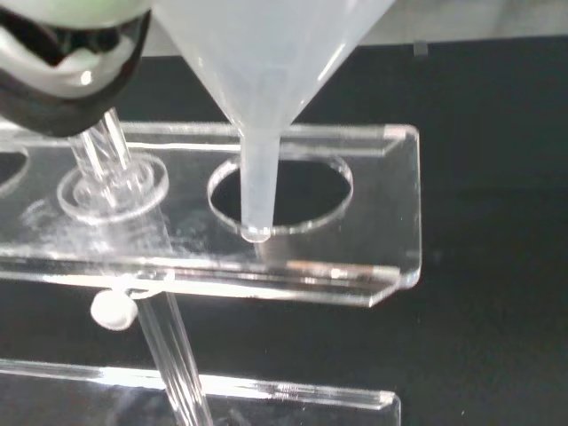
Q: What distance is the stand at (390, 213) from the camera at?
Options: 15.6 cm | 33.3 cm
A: 15.6 cm
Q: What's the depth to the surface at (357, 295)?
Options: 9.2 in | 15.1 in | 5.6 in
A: 5.6 in
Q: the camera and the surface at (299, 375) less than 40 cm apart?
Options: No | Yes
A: Yes
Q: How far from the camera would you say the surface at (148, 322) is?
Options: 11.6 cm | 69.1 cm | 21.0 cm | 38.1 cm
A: 21.0 cm
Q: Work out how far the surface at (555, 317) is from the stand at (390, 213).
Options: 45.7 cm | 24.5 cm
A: 24.5 cm
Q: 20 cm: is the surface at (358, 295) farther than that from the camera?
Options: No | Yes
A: No
